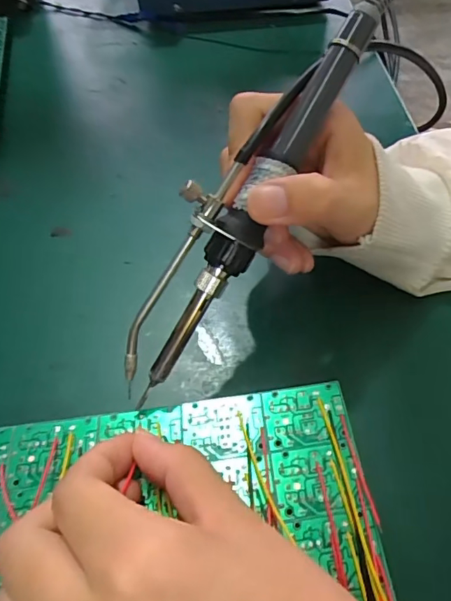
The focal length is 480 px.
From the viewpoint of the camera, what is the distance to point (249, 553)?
0.15 m

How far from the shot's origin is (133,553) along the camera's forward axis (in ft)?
0.43

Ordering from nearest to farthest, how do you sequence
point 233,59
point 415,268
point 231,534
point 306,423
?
point 231,534 < point 306,423 < point 415,268 < point 233,59

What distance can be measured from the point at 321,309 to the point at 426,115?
147.7 cm

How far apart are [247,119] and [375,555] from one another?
0.17 m

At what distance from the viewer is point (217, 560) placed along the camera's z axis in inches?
5.41

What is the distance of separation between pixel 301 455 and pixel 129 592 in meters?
0.09

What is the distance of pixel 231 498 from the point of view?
0.561 feet

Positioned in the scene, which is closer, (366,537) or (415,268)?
(366,537)

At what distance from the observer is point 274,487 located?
0.20 metres

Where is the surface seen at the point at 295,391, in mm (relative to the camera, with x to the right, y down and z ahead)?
(32, 40, 216)

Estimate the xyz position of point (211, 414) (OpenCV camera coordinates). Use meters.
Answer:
(-0.005, 0.049, 0.213)

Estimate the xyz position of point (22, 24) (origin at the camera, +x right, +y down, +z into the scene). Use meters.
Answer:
(-0.190, -0.259, 0.440)

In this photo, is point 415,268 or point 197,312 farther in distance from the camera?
point 415,268

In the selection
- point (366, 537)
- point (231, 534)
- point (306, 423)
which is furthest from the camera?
point (306, 423)

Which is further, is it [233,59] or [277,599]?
[233,59]

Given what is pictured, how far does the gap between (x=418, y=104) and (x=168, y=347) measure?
1540 mm

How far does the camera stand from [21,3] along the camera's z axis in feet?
1.45

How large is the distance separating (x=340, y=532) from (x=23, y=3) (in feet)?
1.66

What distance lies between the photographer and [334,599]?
14.4 cm

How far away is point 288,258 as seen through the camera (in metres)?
0.21

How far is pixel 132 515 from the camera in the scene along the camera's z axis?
142mm

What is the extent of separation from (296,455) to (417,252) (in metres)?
0.11
